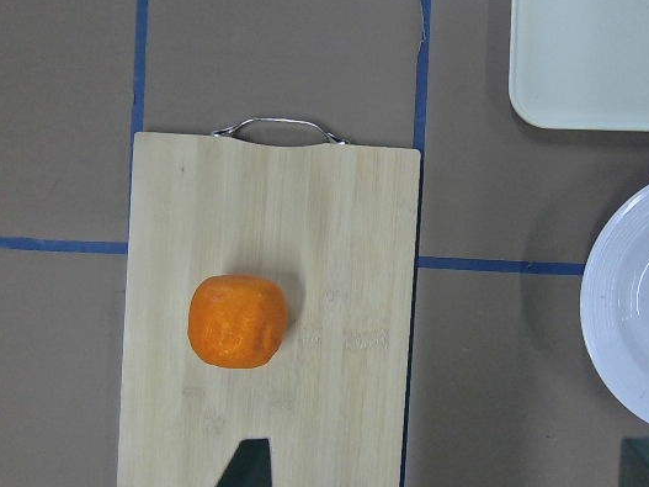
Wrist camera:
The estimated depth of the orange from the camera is 419 millimeters.
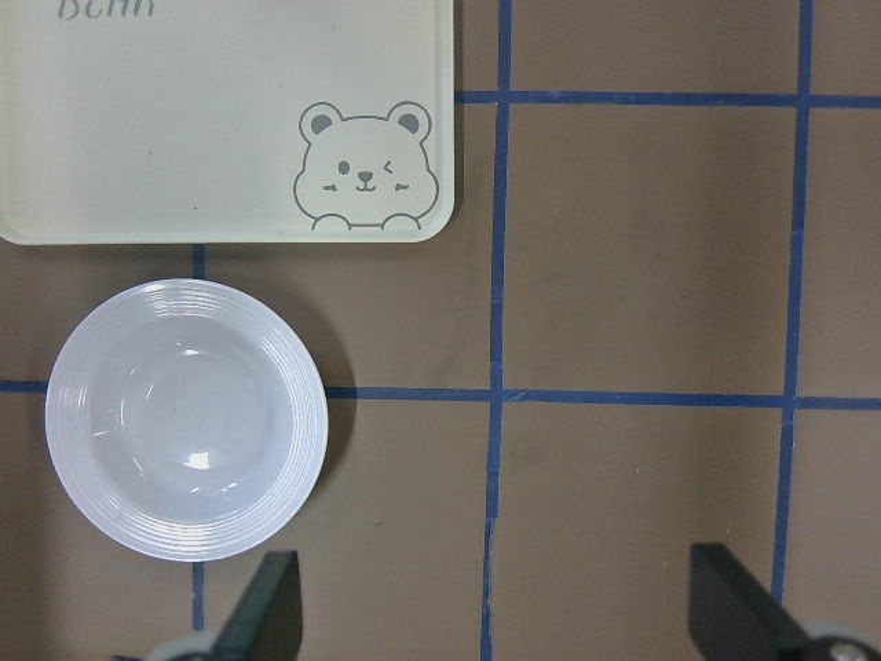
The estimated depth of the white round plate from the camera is 524 millimeters.
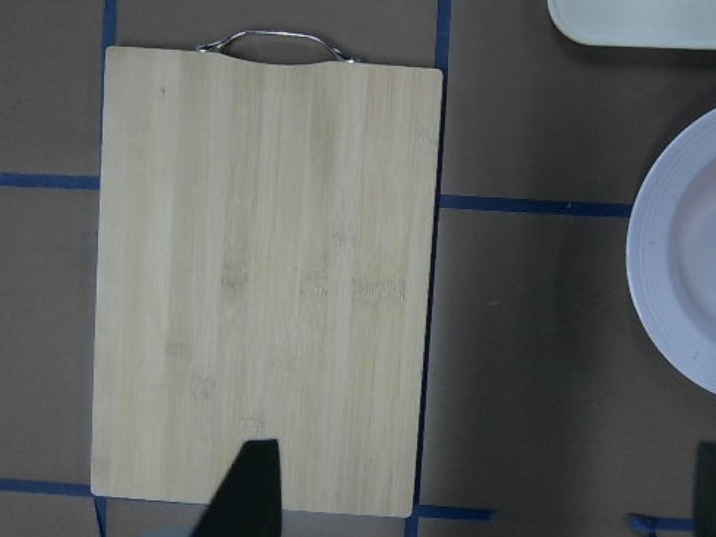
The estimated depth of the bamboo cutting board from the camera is 496 millimeters.
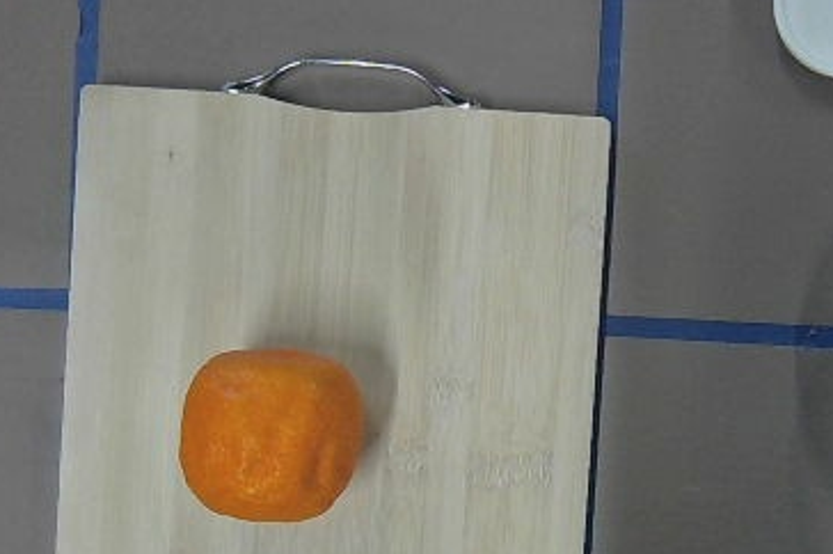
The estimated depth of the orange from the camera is 420 millimeters.
